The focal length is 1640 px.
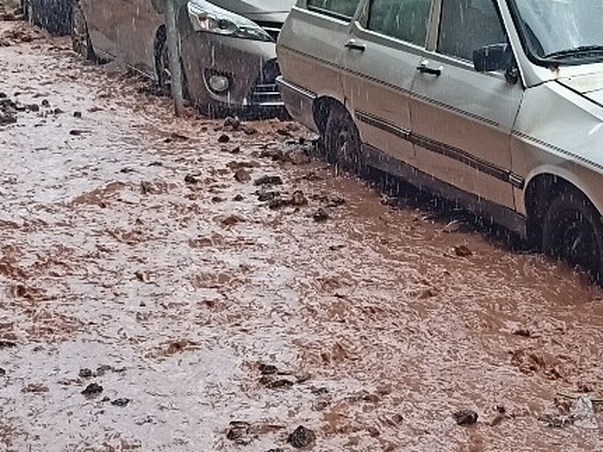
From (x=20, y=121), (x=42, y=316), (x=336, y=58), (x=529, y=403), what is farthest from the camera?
(x=20, y=121)

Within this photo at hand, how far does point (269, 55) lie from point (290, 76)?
4.26 feet

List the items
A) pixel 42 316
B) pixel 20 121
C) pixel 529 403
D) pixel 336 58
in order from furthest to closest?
pixel 20 121 > pixel 336 58 > pixel 42 316 > pixel 529 403

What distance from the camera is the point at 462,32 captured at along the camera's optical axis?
26.0 ft

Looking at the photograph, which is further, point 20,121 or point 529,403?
point 20,121

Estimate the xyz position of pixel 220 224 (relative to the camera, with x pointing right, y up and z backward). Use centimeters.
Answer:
(-43, 1, -889)

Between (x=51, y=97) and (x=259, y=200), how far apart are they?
14.0 feet

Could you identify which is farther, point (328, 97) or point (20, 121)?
point (20, 121)

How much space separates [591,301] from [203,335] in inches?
64.8

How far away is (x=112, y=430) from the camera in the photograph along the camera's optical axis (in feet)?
19.3

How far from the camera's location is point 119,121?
39.1 feet

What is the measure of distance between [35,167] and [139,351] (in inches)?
160

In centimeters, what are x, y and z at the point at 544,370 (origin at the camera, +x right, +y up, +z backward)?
(93, -55, -623)

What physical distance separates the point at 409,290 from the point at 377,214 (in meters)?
1.37

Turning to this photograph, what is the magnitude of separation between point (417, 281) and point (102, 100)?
574 cm

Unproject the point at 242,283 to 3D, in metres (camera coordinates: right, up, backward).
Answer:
(-0.27, -0.27, -7.72)

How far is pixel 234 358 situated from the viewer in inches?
261

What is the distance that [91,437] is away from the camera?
5835 mm

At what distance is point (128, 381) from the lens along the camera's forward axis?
21.0 ft

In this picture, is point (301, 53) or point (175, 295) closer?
point (175, 295)

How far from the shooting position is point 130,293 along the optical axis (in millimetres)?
7651

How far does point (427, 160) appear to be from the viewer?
8.19 meters

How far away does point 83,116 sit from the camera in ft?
40.1
